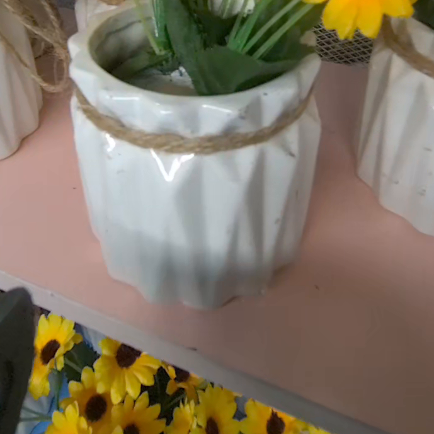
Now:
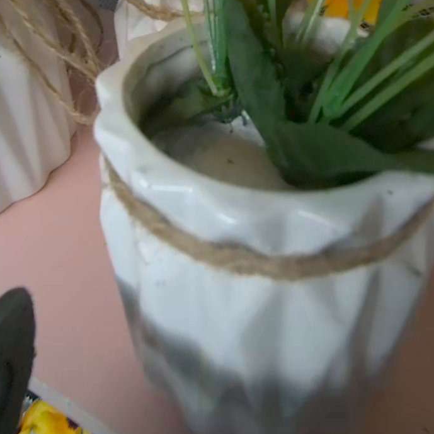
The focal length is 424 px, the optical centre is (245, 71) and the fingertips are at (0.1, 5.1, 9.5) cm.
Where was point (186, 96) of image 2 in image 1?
[136, 57]
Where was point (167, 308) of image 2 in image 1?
[125, 192]
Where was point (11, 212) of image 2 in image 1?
out of view
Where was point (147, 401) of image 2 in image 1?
[112, 286]
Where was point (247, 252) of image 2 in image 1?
[176, 136]
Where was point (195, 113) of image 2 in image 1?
[143, 66]
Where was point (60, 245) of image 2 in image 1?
[36, 193]
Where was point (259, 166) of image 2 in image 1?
[186, 90]
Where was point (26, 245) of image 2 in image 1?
[7, 196]
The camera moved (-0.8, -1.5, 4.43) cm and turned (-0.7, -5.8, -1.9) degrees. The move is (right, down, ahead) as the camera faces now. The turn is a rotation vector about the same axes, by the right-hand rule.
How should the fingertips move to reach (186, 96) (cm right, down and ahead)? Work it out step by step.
Match in image 1: (136, 57)
Lens distortion: small
Corrected for the turn = (136, 57) rotated by (0.7, 5.8, 1.9) degrees = (181, 49)
Disparity in y = 49 - 96 = -47 px
Pixels from centre = 49 - 71 = -22 px
Depth = (focal length * move down - pixels from centre * move ahead) / disparity = (424 * (-1.5) - (-22) * 4.43) / (-47) = (-636 - (-97.46)) / (-47) = -538.54 / (-47) = 11.5 cm
Right of the camera = (x - centre x) * depth / focal length = (186 - 245) * 11.5 / 424 = -1.6 cm
Down from the camera = (y - centre y) * depth / focal length = (96 - 71) * 11.5 / 424 = 0.7 cm
Offset = (right, down, depth) - fingertips = (-1.6, 0.7, 11.5) - (0.1, 5.1, 9.5) = (-1.7, -4.4, 2.0) cm
Would closing now pinch that exact spot? no
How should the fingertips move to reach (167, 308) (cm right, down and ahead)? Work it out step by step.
Match in image 1: (125, 192)
Lens distortion: small
Corrected for the turn = (125, 192) rotated by (0.7, 5.8, 1.9) degrees = (167, 180)
Disparity in y = 180 - 308 = -128 px
Pixels from centre = 180 - 71 = 109 px
Depth = (focal length * move down - pixels from centre * move ahead) / disparity = (424 * (-1.5) - 109 * 4.43) / (-128) = (-636 - 482.87) / (-128) = -1118.87 / (-128) = 8.7 cm
Right of the camera: about -1.6 cm
Down from the camera: about 4.6 cm
Offset = (right, down, depth) - fingertips = (-1.6, 4.6, 8.7) - (0.1, 5.1, 9.5) = (-1.7, -0.5, -0.8) cm
Would closing now pinch that exact spot? yes
